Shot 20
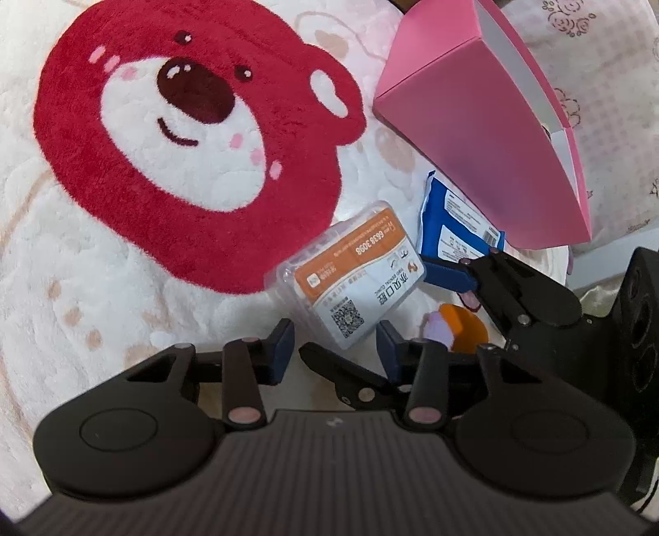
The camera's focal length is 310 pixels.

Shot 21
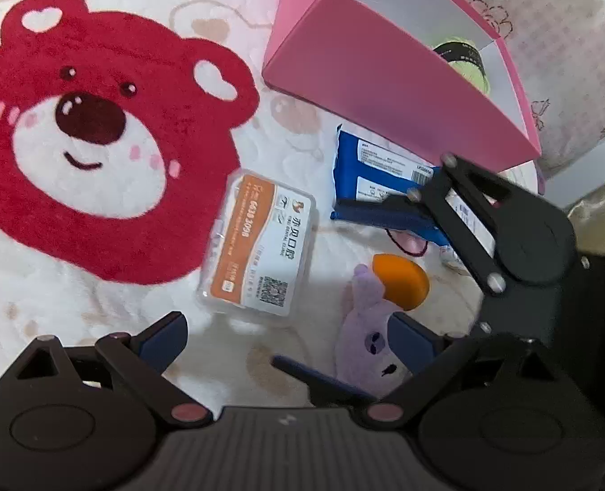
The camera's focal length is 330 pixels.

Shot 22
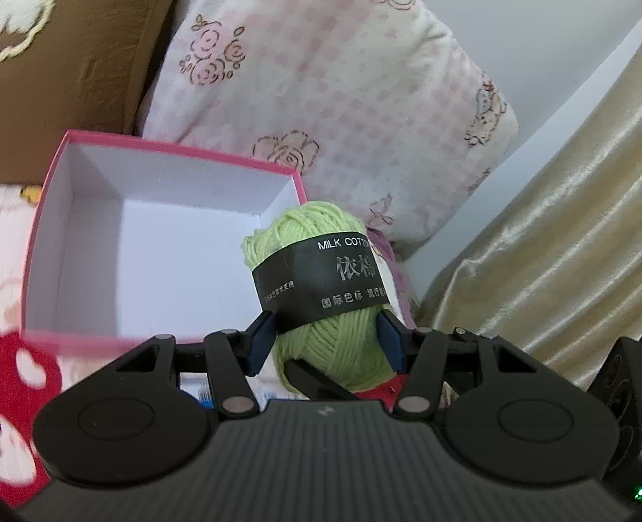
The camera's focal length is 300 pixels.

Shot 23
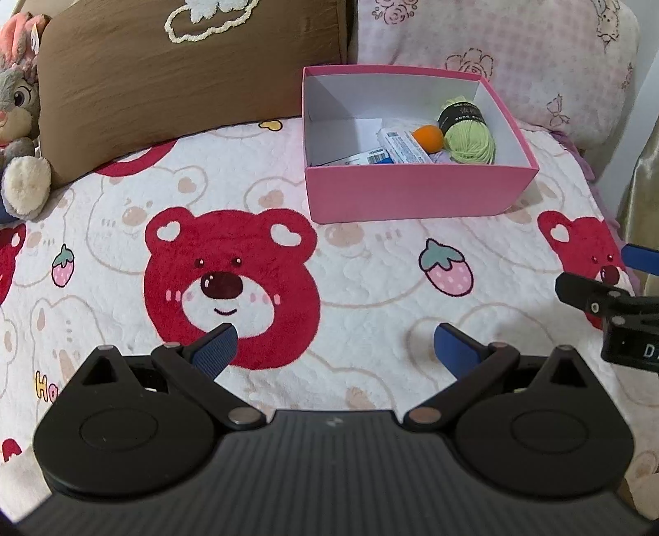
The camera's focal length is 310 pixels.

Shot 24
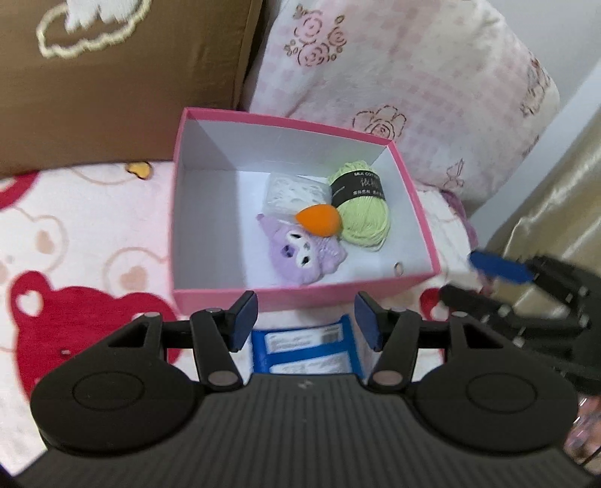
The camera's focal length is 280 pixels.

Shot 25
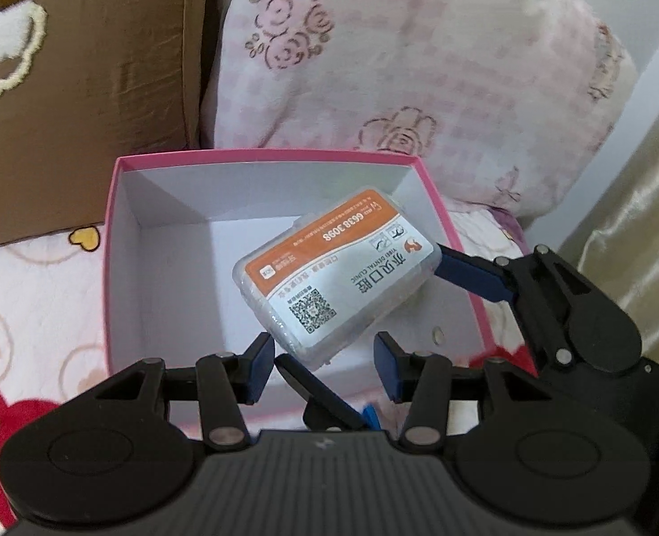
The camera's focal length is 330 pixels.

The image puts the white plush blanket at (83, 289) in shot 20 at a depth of 103 mm.
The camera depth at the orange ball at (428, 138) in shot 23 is 392 mm.
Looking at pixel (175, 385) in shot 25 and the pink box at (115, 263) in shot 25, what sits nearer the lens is pixel (175, 385) in shot 25.
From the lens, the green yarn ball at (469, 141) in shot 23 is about 391 mm away.
